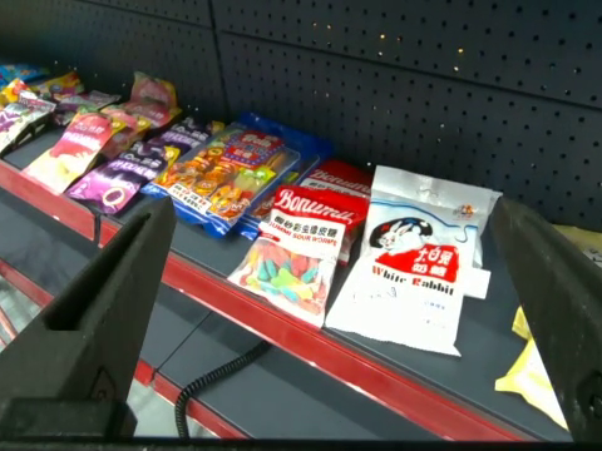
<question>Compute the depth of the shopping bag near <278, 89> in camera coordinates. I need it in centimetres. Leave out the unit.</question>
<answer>Not visible.</answer>
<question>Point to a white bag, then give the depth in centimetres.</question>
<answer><420, 256>, 45.1 centimetres</answer>
